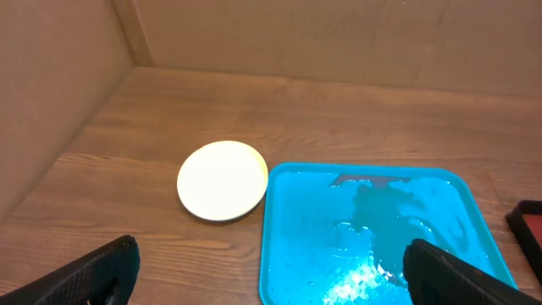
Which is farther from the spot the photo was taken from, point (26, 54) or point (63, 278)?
point (26, 54)
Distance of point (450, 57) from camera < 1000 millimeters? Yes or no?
yes
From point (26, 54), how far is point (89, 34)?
198 millimeters
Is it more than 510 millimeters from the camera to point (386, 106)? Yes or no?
yes
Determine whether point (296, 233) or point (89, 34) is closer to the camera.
point (296, 233)
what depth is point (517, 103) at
757 millimeters
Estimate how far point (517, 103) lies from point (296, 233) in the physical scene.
741 millimeters
